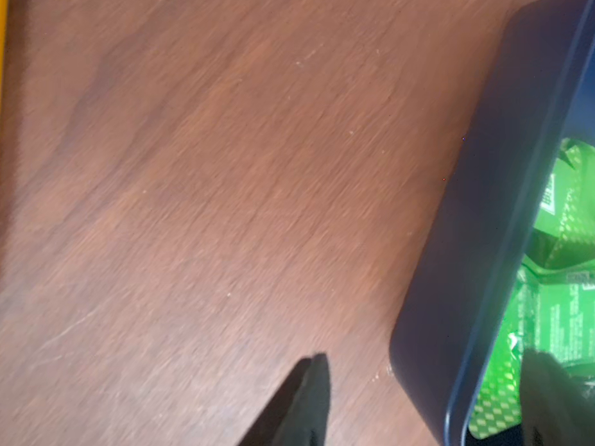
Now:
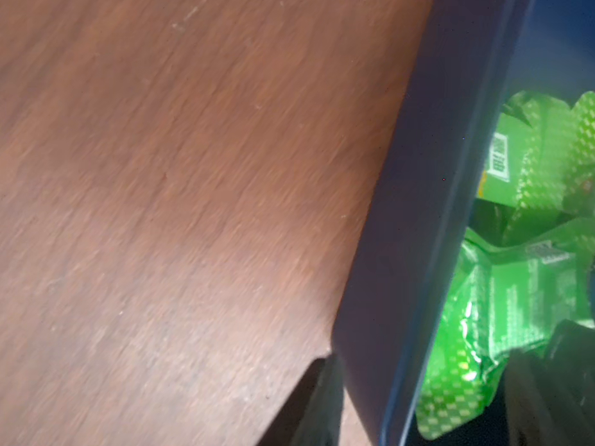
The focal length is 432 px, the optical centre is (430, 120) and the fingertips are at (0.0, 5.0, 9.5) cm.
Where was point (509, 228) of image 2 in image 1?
[551, 256]
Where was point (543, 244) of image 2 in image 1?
[582, 273]
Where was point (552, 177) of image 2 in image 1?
[590, 215]
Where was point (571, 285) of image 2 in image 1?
out of view
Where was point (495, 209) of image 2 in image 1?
[540, 238]
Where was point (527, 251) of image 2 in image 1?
[568, 277]
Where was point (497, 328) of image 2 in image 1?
[542, 342]
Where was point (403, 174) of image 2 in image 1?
[467, 198]
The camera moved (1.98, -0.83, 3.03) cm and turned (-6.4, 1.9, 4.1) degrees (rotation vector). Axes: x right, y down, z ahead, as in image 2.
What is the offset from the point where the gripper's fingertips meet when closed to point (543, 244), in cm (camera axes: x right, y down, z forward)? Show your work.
Same point in image 1: (582, 273)
Lens distortion: small
With the camera's turn undone = (582, 273) rotated by (6.4, -1.9, -4.1) degrees = (570, 209)
Shift in y = 209 − 244 = -35 px
Pixels from centre = 209 − 120 = 89 px
Depth = (focal length × move down − pixels from centre × move ahead) / shift = (432 × (-0.83) − 89 × 3.03) / (-35) = (-358.56 − 269.67) / (-35) = -628.23 / (-35) = 17.9 cm
Right of the camera ≈ 4.7 cm
Down from the camera ≈ 4.8 cm
Offset = (right, down, depth) − fingertips = (4.7, 4.8, 17.9) − (0.0, 5.0, 9.5) = (4.7, -0.2, 8.4) cm
Is that point where the fingertips would close? no
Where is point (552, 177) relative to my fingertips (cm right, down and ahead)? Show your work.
Same point in image 1: (590, 215)
Lens distortion: small
With the camera's turn undone = (590, 215) rotated by (6.4, -1.9, -4.1) degrees = (576, 154)
Shift in x = 576 − 552 = 24 px
Pixels from centre = 576 − 430 = 146 px
Depth = (focal length × move right − pixels from centre × move ahead) / shift = (432 × 1.98 − 146 × 3.03) / 24 = (855.36 − 442.38) / 24 = 412.98 / 24 = 17.2 cm
Right of the camera ≈ 4.9 cm
Down from the camera ≈ 2.1 cm
Offset = (right, down, depth) − fingertips = (4.9, 2.1, 17.2) − (0.0, 5.0, 9.5) = (4.9, -2.9, 7.7) cm
Is that point where the fingertips would close? no
